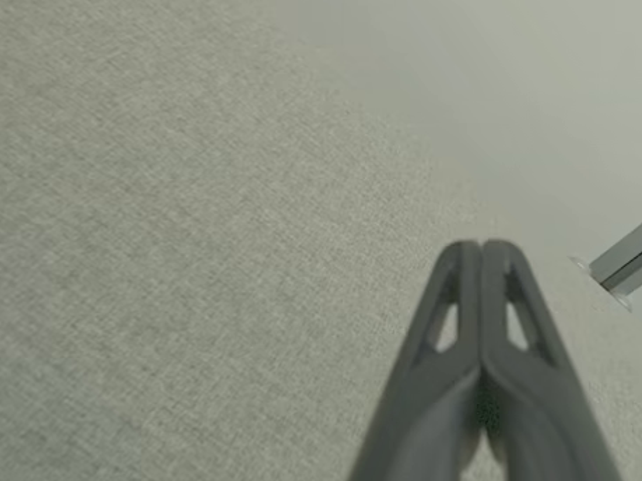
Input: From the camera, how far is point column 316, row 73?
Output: 0.414 m
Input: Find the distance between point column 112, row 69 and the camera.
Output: 0.306 m
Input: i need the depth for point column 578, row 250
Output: 0.751 m
